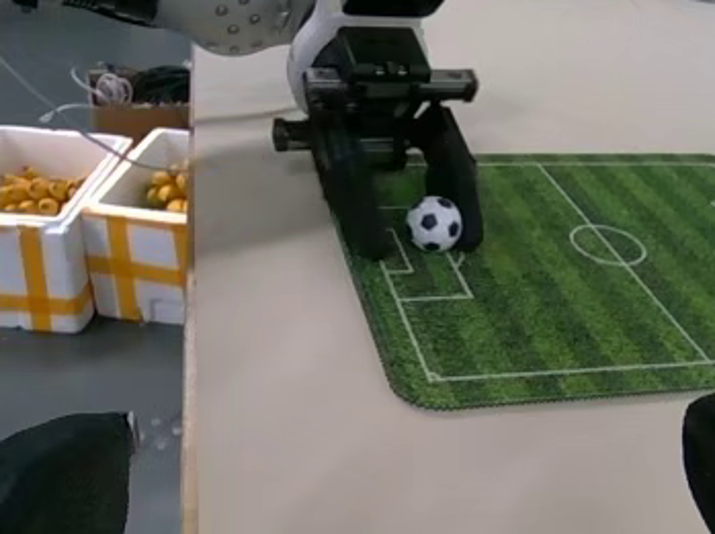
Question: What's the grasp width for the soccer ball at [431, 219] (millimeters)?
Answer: My estimate is 23 millimeters.

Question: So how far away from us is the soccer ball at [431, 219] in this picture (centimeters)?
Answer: Looks like 32.7 centimeters.

